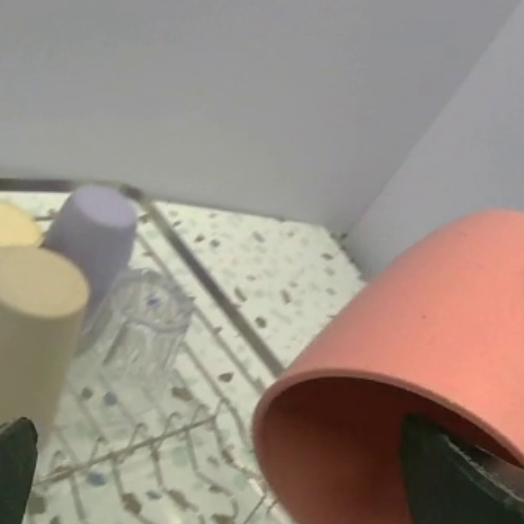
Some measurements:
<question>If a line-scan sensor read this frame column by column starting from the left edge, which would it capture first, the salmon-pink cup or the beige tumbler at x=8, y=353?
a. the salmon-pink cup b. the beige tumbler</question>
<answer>b</answer>
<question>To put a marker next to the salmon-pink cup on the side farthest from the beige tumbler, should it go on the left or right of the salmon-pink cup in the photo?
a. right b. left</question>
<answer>a</answer>
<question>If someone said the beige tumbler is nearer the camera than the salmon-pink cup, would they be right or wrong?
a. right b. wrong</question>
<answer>b</answer>
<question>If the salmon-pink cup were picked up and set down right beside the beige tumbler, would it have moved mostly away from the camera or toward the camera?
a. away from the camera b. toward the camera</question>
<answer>a</answer>
